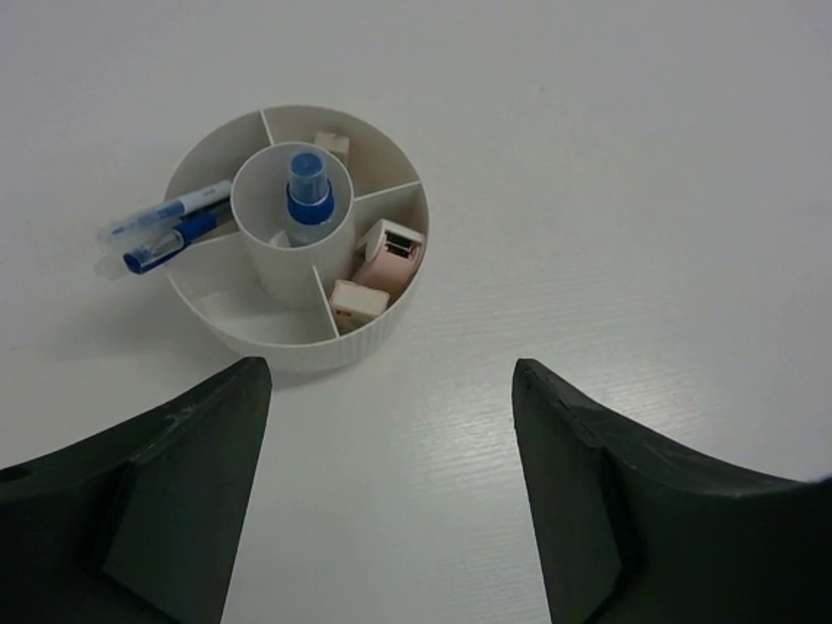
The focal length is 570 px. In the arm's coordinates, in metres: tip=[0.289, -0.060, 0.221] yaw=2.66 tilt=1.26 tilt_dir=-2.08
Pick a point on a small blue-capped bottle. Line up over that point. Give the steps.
Small blue-capped bottle: at (311, 203)
Spot straight below the gripper: (370, 461)
Gap right in the picture ≈ -0.033 m
Gap up in the picture ≈ 0.105 m
Picture right, in the arm's axes = (cos(yaw), sin(yaw)) = (cos(2.66), sin(2.66)) = (-0.886, 0.463)
Picture up, in the arm's axes = (-sin(yaw), cos(yaw)) = (-0.463, -0.886)
Move = gap right × picture right + gap up × picture up = -0.033 × (-0.886, 0.463) + 0.105 × (-0.463, -0.886) = (-0.019, -0.108) m
Goal = tip + move = (0.289, -0.060) + (-0.019, -0.108) = (0.270, -0.168) m
Length of the move = √((-0.019)² + (-0.108)²) = 0.110 m
Lined up to begin with (within 0.02 m)? 0.110 ≥ 0.02, so no
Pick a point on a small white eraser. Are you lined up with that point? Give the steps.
Small white eraser: at (356, 305)
Spot straight below the gripper: (370, 461)
Gap right in the picture ≈ -0.012 m
Gap up in the picture ≈ 0.074 m
Picture right, in the arm's axes = (cos(yaw), sin(yaw)) = (cos(2.66), sin(2.66)) = (-0.886, 0.463)
Picture up, in the arm's axes = (-sin(yaw), cos(yaw)) = (-0.463, -0.886)
Move = gap right × picture right + gap up × picture up = -0.012 × (-0.886, 0.463) + 0.074 × (-0.463, -0.886) = (-0.024, -0.071) m
Goal = tip + move = (0.289, -0.060) + (-0.024, -0.071) = (0.265, -0.131) m
Length of the move = √((-0.024)² + (-0.071)²) = 0.075 m
Lined up (within 0.02 m)? 0.075 ≥ 0.02, so no
